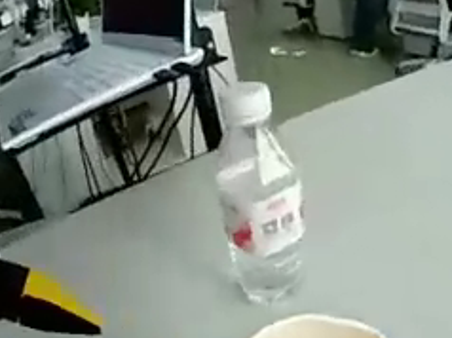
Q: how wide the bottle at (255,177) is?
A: 52 millimetres
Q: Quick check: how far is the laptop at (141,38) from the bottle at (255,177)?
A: 393 millimetres
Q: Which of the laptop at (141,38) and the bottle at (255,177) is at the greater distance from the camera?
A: the laptop
